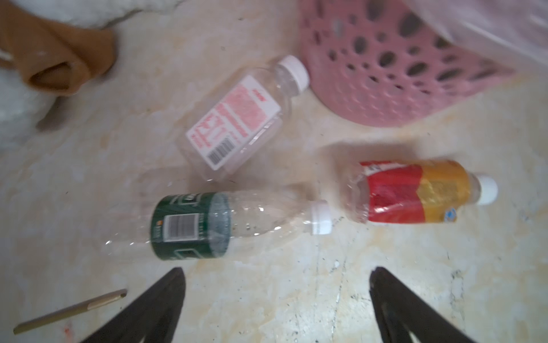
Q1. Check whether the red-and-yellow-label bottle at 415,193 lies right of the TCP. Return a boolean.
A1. true

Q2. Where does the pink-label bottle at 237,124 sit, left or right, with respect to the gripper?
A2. left

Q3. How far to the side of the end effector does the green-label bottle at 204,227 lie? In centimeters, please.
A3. left: 6.3 cm

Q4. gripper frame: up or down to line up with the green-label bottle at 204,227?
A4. down

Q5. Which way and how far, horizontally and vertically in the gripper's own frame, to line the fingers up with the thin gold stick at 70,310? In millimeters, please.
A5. left: 245 mm, down: 154 mm

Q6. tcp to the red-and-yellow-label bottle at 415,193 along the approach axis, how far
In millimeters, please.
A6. approx. 77 mm

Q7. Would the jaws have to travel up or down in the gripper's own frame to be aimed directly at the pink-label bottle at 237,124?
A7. up

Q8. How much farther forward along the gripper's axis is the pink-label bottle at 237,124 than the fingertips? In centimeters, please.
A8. approx. 13.3 cm

